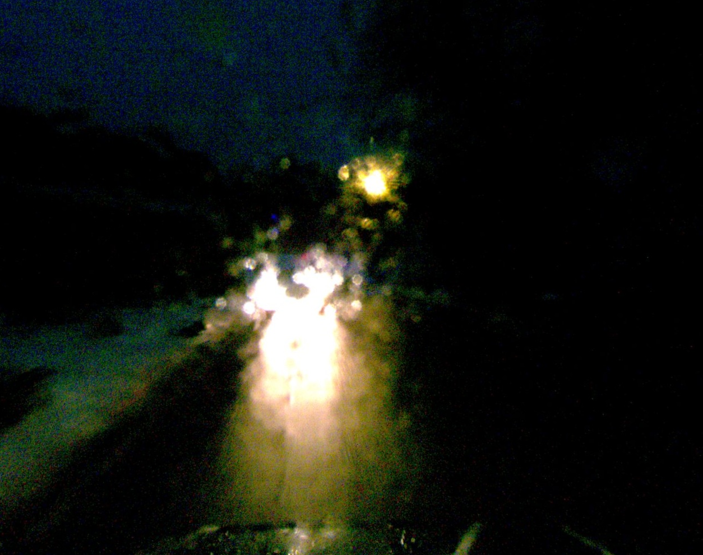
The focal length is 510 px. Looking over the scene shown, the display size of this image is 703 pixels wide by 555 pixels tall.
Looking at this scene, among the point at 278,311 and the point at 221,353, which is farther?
the point at 278,311

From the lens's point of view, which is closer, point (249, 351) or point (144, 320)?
point (249, 351)

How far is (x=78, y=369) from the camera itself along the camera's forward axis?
7.56m

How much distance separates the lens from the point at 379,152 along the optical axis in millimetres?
13233

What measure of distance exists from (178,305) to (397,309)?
10.2m

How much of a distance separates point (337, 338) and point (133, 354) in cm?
372

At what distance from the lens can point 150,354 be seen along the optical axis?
9007 millimetres

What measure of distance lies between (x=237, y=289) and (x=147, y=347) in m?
19.9

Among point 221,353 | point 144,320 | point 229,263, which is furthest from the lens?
point 229,263

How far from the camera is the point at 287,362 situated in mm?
8759

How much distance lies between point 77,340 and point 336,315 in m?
6.03

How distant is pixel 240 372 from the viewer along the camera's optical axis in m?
7.90

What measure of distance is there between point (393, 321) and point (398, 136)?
463 cm

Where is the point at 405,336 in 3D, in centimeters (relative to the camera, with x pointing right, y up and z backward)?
(98, -110, -959)

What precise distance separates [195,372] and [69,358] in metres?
2.35

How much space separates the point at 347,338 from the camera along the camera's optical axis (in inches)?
360

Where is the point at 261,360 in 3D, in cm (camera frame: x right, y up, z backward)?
(-160, -147, -895)

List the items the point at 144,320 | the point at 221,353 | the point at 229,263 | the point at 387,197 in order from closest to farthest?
the point at 221,353 < the point at 144,320 < the point at 387,197 < the point at 229,263

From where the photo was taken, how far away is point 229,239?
28.7 metres

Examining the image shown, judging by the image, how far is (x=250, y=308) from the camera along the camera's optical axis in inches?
736

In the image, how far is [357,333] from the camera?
976 centimetres

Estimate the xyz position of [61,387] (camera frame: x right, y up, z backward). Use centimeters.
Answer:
(-379, -145, -639)

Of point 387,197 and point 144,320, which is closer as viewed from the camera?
point 144,320
